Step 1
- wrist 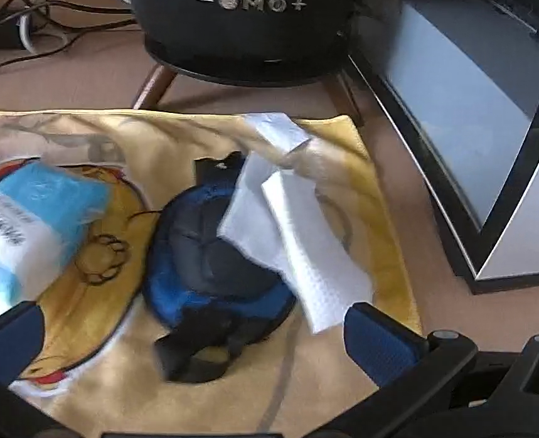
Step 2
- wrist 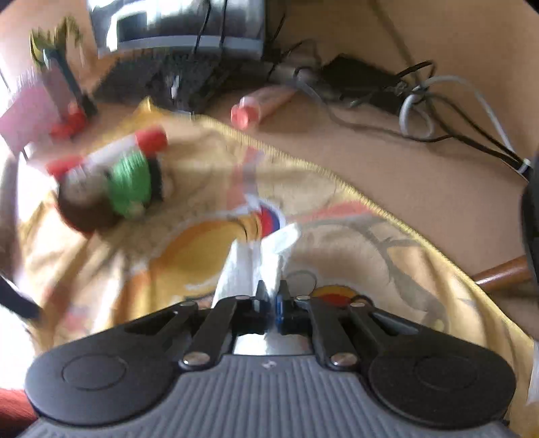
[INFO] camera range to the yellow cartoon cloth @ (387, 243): 7.1 in
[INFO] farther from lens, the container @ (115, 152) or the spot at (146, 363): the container @ (115, 152)
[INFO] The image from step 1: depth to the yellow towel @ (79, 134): 14.7 in
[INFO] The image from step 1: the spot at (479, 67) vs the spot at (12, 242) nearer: the spot at (12, 242)
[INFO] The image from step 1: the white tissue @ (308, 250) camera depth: 10.4 in
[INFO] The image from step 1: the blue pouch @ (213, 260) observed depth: 10.4 in
